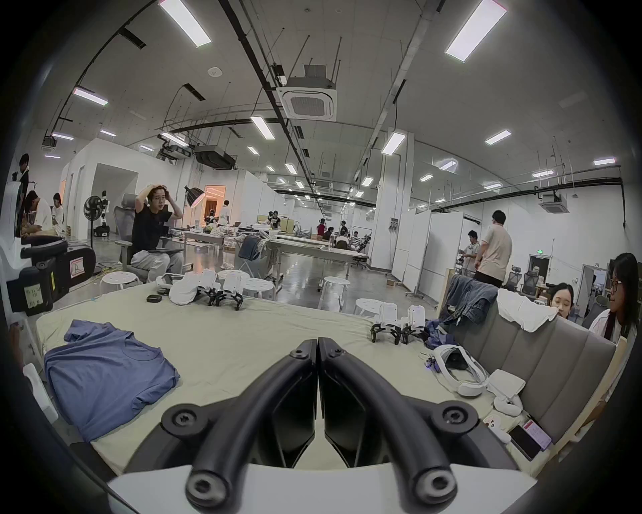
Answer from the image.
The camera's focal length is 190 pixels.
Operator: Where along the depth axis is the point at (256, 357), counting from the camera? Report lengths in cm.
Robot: 59.5
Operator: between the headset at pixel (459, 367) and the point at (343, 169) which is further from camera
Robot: point at (343, 169)
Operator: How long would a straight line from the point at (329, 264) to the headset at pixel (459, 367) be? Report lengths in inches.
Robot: 220.2
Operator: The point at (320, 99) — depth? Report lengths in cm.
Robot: 250.8
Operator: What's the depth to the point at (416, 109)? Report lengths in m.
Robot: 3.950
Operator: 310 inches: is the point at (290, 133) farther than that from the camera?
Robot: No
